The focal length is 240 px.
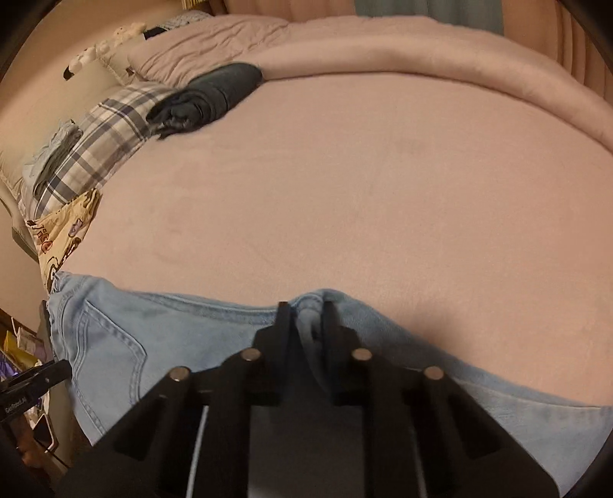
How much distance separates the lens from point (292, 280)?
0.473ft

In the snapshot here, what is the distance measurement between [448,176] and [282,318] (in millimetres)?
170

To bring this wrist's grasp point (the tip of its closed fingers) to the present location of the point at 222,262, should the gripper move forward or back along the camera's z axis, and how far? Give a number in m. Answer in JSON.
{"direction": "forward", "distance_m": 0.036}

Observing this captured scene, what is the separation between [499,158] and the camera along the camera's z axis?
0.533ft

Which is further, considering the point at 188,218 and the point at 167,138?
the point at 167,138

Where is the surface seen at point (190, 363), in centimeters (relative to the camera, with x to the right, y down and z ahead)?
(-6.6, 6.3, 10.9)

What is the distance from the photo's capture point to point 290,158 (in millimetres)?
222

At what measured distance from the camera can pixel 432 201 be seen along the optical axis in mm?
153

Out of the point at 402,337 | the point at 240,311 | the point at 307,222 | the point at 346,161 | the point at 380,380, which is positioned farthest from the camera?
the point at 346,161

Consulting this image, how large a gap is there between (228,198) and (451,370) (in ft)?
0.709

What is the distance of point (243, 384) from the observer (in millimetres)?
65

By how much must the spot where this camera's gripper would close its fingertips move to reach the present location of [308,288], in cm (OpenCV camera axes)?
(-0.1, -1.4, 0.9)

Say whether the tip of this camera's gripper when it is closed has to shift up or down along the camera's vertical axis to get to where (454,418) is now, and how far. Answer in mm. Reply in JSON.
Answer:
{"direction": "down", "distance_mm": 18}

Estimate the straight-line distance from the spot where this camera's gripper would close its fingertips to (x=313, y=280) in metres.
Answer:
0.022

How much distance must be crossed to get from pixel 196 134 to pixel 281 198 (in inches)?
11.52

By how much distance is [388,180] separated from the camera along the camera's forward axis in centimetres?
17.4

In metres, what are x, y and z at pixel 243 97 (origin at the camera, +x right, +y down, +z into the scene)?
(-0.135, -0.321, 0.403)

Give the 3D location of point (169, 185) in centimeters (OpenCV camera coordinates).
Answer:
(-18.2, -8.5, 26.1)

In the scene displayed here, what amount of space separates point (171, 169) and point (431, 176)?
1.085 feet

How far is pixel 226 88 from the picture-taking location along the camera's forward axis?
34.8 cm

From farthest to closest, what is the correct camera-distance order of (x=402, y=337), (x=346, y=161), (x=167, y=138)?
(x=167, y=138), (x=346, y=161), (x=402, y=337)

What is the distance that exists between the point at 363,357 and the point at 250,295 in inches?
3.47

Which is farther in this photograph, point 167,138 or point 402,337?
point 167,138

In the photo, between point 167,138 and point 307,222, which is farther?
point 167,138

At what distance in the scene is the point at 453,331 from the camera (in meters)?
0.103

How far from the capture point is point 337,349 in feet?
0.273

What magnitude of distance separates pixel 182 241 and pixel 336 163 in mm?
156
